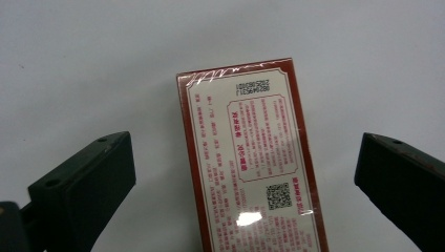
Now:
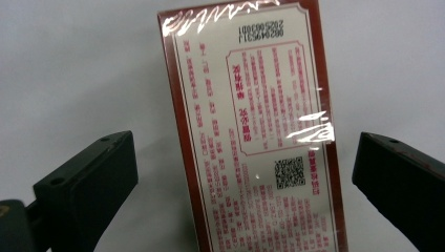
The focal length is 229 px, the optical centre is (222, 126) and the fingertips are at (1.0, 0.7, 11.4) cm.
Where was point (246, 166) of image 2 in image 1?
[243, 190]
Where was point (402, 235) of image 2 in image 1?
out of view
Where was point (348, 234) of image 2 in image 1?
out of view
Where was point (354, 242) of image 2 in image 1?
out of view
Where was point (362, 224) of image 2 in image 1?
[346, 246]
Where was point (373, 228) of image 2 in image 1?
[356, 249]
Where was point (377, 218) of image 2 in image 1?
[359, 240]
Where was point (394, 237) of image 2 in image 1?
out of view
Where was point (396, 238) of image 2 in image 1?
out of view
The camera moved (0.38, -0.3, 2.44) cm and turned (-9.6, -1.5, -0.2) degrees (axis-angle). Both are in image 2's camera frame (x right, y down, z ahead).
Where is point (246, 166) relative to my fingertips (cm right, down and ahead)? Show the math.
In image 1: (243, 190)
Lens distortion: small
Without the rotation = (243, 190) rotated by (9.6, 1.5, 0.2) degrees = (248, 150)
Shift in y = 150 - 166 = -16 px
Pixels from centre = 150 - 126 = 24 px
Depth = (focal length × move down - pixels from centre × move ahead) / shift = (229 × (-0.3) - 24 × 2.44) / (-16) = (-68.7 - 58.56) / (-16) = -127.26 / (-16) = 8.0 cm
Right of the camera = (x - centre x) × depth / focal length = (246 - 222) × 8.0 / 229 = 0.8 cm
Down from the camera = (y - centre y) × depth / focal length = (166 - 126) × 8.0 / 229 = 1.4 cm
Offset = (right, down, depth) - fingertips = (0.8, 1.4, 8.0) - (1.0, 0.7, 11.4) = (-0.2, 0.7, -3.4) cm
Is that point where the fingertips would close? maybe
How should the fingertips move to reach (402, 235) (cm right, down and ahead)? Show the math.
In image 1: out of view, so can't triangulate
Depth ≈ 12.0 cm
Right of the camera = (x - centre x) × depth / focal length = (402 - 222) × 12.0 / 229 = 9.4 cm
Down from the camera = (y - centre y) × depth / focal length = (235 - 126) × 12.0 / 229 = 5.7 cm
Offset = (right, down, depth) - fingertips = (9.4, 5.7, 12.0) - (1.0, 0.7, 11.4) = (8.4, 5.0, 0.6) cm
Is that point where the fingertips would close? no
